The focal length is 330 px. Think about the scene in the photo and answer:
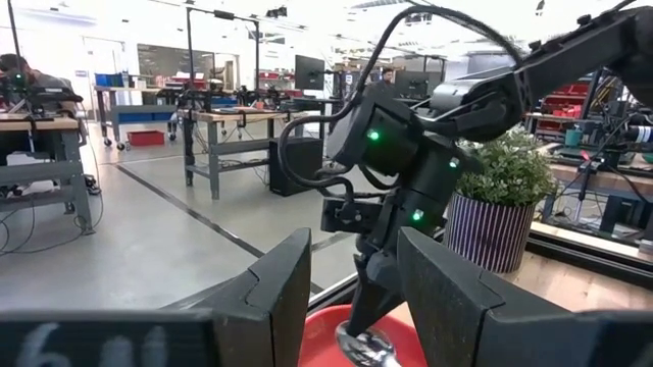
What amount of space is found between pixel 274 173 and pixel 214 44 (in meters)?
2.458

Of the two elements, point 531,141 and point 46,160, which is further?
point 46,160

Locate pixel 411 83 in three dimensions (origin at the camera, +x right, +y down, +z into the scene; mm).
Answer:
(1239, -1540, 4925)

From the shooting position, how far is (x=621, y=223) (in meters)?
2.101

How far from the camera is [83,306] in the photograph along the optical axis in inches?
65.26

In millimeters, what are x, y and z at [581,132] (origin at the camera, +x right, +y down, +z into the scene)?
(1299, -279, 1682)

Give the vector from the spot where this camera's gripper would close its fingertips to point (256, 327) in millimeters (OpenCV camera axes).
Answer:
(-21, 2, -61)

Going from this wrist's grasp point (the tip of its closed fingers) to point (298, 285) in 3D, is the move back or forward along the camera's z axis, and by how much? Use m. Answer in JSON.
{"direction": "back", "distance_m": 0.031}

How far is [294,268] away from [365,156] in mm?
225

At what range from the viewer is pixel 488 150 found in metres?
0.496

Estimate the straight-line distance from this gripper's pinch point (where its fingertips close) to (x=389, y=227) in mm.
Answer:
202

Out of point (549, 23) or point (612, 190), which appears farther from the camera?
point (549, 23)

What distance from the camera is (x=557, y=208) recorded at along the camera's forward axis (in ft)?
7.617

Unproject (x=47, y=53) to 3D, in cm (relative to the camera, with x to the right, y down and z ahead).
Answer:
(-375.3, -177.1, 436.4)

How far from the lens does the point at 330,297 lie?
43.3cm

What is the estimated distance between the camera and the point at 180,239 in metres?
2.426

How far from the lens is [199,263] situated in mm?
2107

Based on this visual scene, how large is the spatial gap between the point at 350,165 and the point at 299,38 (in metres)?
5.246

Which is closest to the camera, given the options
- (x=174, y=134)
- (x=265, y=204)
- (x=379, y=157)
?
(x=379, y=157)

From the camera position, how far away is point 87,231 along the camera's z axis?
8.015ft

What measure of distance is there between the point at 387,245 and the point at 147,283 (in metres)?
1.967

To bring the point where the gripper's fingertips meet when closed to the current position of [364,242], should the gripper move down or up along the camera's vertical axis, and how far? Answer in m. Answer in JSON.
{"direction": "down", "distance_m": 0.034}

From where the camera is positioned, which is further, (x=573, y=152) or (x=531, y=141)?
(x=573, y=152)

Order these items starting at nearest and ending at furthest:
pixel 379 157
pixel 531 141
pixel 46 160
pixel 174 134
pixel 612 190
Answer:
pixel 379 157 → pixel 531 141 → pixel 612 190 → pixel 46 160 → pixel 174 134

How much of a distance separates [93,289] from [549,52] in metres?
2.228

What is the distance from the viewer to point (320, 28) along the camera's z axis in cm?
503.6

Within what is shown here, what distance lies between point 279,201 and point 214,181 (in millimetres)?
666
